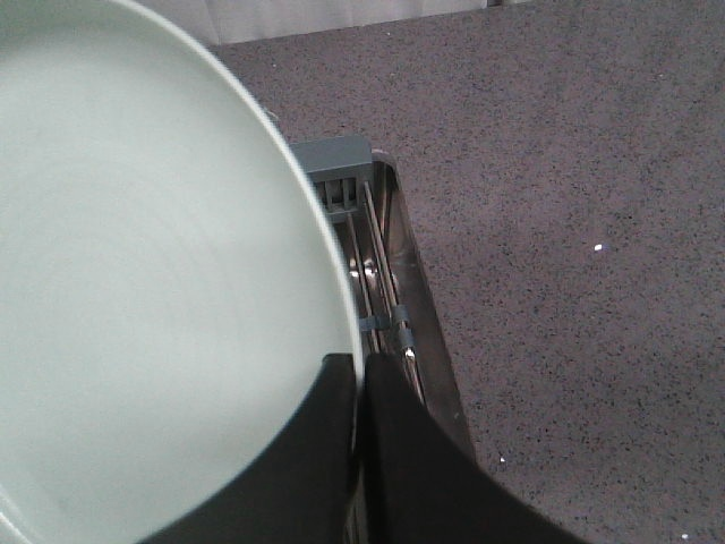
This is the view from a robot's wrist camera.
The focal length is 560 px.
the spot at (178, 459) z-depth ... 17.4 cm
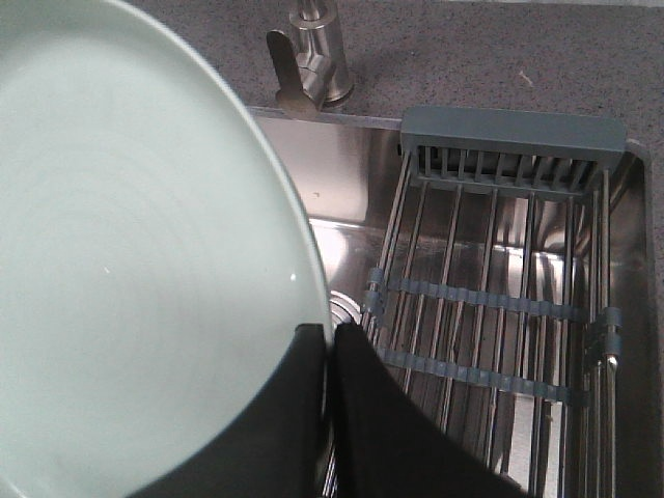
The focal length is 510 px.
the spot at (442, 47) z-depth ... 54.2 cm
